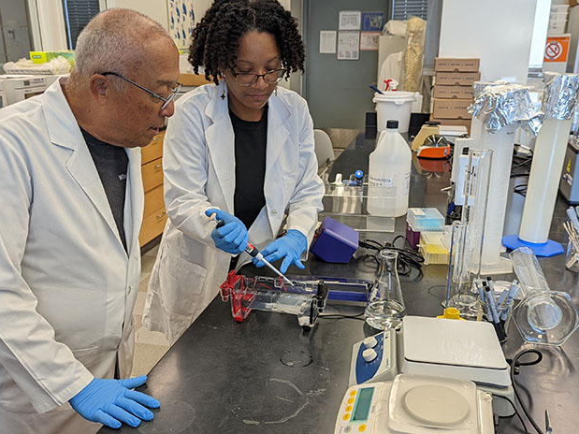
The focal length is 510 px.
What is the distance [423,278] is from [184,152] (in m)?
0.82

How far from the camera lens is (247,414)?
913 millimetres

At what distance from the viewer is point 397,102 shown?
356 cm

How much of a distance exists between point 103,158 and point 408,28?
170 inches

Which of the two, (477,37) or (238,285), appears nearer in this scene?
(238,285)

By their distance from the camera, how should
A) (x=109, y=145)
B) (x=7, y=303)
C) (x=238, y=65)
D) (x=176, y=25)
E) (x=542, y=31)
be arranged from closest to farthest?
(x=7, y=303) → (x=109, y=145) → (x=238, y=65) → (x=542, y=31) → (x=176, y=25)

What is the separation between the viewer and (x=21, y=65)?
10.4 feet

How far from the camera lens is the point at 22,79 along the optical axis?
284cm

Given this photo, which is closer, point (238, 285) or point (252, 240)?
point (238, 285)

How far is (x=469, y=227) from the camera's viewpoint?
1.25 m

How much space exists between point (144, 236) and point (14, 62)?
144cm

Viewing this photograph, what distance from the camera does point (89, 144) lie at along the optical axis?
1190 mm

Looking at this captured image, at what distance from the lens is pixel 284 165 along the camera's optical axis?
1.72 metres

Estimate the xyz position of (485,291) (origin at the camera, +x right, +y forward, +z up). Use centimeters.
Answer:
(46, 119, -18)

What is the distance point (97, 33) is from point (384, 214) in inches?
45.8

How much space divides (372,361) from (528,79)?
11.4 feet

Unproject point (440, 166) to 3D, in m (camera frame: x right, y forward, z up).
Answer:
(0.85, 2.86, 0.28)

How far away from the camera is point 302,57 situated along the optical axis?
1.63 m

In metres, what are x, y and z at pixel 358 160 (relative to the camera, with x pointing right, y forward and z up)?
(0.42, 3.04, 0.34)

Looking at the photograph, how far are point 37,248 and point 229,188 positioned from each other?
2.26 feet

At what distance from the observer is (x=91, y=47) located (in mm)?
1043

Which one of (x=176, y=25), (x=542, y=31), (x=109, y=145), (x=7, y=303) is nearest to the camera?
(x=7, y=303)

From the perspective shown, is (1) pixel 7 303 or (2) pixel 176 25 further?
(2) pixel 176 25
